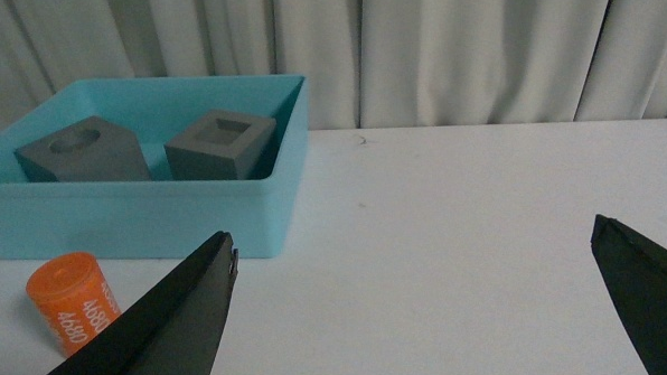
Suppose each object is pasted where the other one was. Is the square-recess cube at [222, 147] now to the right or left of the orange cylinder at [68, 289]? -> Left
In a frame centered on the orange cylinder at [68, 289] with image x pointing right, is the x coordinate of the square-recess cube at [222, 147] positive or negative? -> Positive
